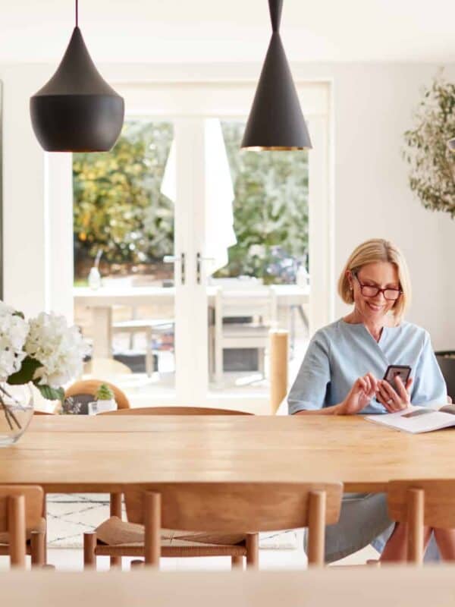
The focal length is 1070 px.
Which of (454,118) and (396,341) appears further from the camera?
(454,118)

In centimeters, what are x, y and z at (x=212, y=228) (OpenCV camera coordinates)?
(-10, -52, 733)

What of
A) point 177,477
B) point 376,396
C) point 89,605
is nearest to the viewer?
point 89,605

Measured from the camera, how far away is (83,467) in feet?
8.57

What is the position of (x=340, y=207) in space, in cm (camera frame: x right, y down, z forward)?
(73, -62, 696)

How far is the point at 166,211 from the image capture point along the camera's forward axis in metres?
7.34

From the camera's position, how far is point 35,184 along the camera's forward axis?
22.8ft

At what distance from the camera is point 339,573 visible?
86cm

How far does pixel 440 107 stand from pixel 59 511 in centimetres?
343

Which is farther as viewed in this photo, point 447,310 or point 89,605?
point 447,310

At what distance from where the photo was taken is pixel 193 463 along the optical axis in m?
2.64

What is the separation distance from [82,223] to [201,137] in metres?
1.00

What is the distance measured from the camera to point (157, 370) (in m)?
7.36

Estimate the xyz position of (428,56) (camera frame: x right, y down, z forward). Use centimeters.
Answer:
(126, -155, 672)

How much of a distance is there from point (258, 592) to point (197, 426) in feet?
7.74

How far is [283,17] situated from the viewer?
5508 mm

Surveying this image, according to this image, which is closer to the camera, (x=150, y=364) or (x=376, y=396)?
(x=376, y=396)

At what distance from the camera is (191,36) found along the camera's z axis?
608 centimetres

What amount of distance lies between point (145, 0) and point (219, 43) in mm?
1157

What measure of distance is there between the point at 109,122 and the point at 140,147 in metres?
4.02

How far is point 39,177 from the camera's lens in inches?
273

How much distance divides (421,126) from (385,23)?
1.05m

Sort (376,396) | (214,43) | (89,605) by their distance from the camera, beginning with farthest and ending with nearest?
1. (214,43)
2. (376,396)
3. (89,605)
